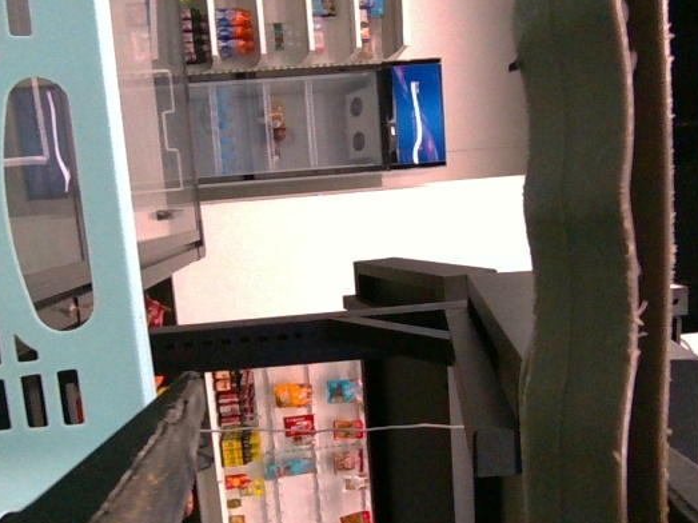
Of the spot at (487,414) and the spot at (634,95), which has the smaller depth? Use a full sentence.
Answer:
Of the spot at (487,414) and the spot at (634,95), the shallower in depth is the spot at (634,95).
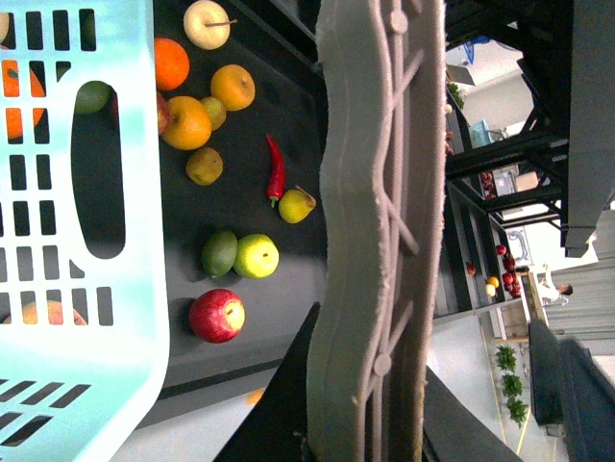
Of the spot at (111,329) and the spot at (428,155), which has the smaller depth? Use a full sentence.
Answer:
Of the spot at (111,329) and the spot at (428,155), the shallower in depth is the spot at (428,155).
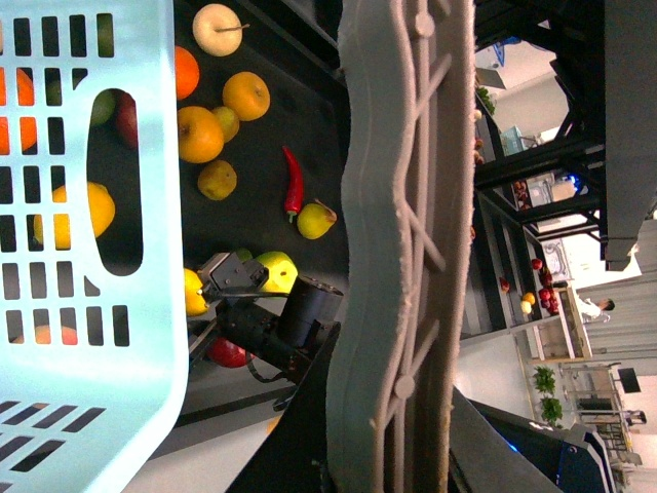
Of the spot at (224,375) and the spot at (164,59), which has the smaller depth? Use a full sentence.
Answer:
Of the spot at (224,375) and the spot at (164,59), the shallower in depth is the spot at (164,59).
